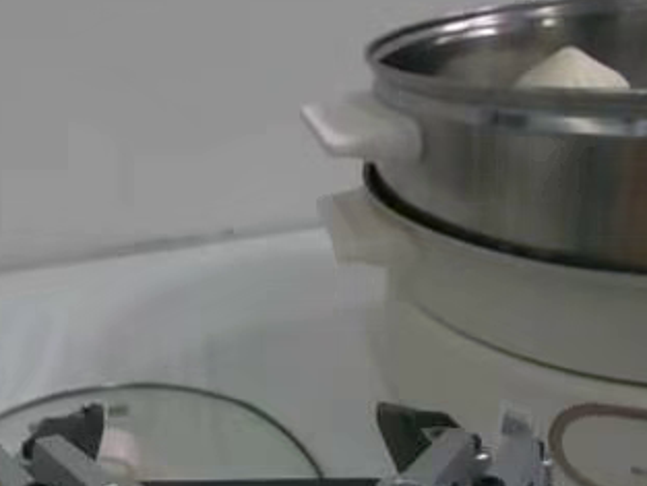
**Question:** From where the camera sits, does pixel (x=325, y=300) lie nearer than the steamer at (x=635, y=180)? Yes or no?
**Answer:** no

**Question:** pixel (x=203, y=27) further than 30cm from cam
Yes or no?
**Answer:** yes

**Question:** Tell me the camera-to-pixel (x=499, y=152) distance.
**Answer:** Estimated at 30.0cm.

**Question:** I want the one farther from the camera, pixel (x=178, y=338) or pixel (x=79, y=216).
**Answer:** The more distant is pixel (x=79, y=216).

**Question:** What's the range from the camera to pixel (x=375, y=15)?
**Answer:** I'd say 65.8cm.

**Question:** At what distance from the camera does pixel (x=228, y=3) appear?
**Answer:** Close to 62.5cm.

